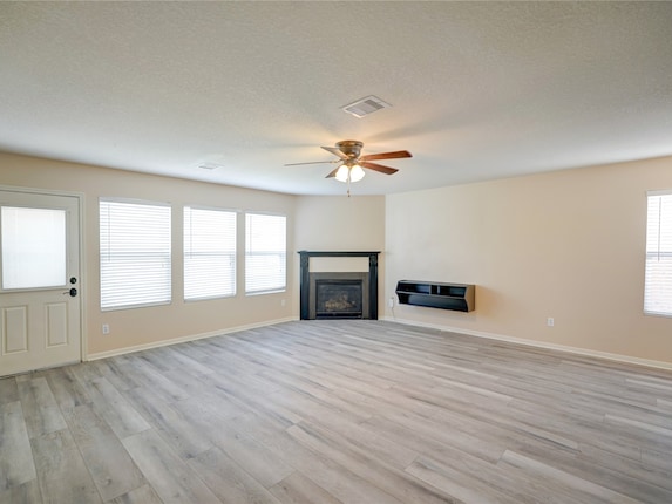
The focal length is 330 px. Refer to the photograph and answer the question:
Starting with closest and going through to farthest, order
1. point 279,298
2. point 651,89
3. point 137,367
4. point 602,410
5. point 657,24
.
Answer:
1. point 657,24
2. point 651,89
3. point 602,410
4. point 137,367
5. point 279,298

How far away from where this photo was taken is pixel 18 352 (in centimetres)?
379

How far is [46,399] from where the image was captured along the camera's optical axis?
3158 mm

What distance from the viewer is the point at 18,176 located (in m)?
3.78

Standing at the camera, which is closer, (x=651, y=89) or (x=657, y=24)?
(x=657, y=24)

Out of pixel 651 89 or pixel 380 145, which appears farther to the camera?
pixel 380 145

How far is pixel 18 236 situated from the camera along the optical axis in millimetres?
3807

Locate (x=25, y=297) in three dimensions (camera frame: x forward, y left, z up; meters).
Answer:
(3.85, 3.70, -0.54)

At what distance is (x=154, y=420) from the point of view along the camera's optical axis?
9.09 ft

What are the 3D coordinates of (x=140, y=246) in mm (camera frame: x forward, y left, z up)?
(4740, 2849, 76)

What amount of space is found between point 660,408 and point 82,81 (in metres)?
5.33

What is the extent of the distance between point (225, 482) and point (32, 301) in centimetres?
359

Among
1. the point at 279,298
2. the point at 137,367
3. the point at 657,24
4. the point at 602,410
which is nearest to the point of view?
the point at 657,24

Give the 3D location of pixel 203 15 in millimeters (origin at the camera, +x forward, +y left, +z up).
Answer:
(1554, 630, 1119)

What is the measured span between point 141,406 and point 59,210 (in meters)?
2.78

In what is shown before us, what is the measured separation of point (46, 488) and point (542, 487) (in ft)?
9.90

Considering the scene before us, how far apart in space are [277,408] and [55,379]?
2.69 meters

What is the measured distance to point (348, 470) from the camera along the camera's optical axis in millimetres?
2176

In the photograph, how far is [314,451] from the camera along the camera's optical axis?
237 centimetres

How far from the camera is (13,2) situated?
1.45m

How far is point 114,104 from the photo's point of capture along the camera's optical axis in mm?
2494

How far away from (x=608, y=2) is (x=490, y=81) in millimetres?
702

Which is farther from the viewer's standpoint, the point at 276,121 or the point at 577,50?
the point at 276,121
